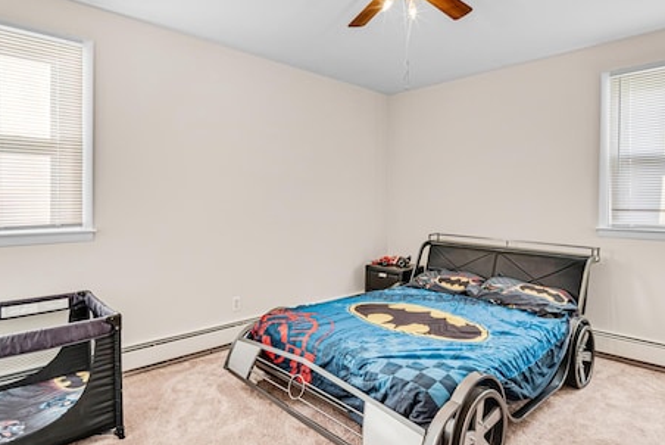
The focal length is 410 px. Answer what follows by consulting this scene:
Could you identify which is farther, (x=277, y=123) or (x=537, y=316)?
(x=277, y=123)

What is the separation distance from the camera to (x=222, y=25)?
3.13 m

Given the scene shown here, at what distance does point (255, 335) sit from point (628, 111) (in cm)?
349

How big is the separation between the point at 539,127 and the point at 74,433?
4163mm

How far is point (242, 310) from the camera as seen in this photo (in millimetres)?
3844

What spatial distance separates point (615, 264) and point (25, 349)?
13.6ft

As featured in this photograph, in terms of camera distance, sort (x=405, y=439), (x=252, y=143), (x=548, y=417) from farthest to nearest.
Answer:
(x=252, y=143)
(x=548, y=417)
(x=405, y=439)

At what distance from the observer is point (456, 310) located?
3.23m

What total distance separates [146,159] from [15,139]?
81 cm

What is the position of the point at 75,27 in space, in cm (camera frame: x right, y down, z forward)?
(-179, -136, 282)

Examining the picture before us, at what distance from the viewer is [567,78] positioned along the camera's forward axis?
11.8 feet

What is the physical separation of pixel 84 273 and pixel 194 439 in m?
1.46

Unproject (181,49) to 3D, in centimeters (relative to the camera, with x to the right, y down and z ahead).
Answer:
(-123, -142, 332)

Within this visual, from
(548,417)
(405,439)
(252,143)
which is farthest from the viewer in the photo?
(252,143)

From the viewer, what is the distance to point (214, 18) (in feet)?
9.86

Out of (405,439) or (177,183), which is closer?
(405,439)

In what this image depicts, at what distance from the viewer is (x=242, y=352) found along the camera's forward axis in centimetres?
283

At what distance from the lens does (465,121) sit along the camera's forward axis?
4315 mm

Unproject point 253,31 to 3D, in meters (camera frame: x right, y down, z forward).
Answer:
(-0.63, -1.53, 3.22)

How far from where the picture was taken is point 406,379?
1.99 m

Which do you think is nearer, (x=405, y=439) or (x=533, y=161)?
(x=405, y=439)

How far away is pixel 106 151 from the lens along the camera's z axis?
3.01 m

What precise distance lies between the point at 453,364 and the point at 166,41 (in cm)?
313
